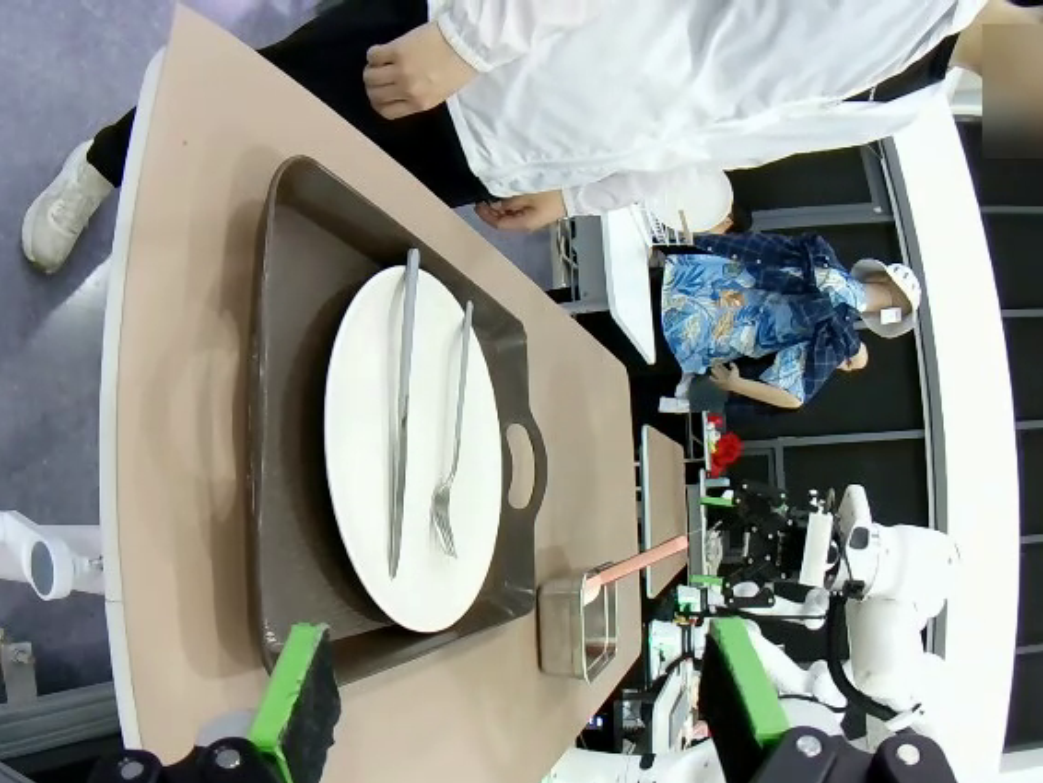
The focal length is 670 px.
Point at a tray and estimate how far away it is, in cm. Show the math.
Position in the image: (325, 240)
Opposite edges: (398, 225), (398, 664)
Size in the image = 664 - 225 = 439 px
Physical size ~ 28.5 cm
Depth = focal length * physical size / size in the image = 670 * 28.5 / 439 = 43.5 cm
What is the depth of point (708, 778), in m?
1.099
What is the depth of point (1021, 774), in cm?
334.1
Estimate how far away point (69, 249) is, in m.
0.957
